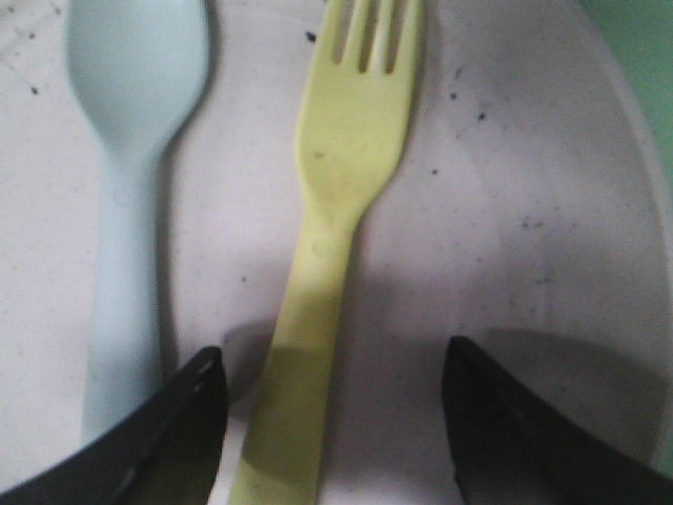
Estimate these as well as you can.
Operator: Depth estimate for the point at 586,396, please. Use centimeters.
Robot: About 11 centimeters.
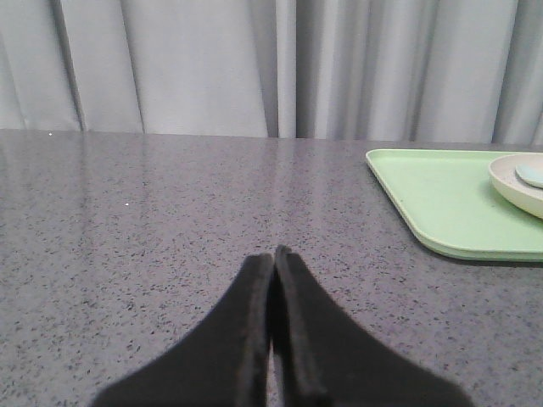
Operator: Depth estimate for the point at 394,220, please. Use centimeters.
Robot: About 38 centimeters.
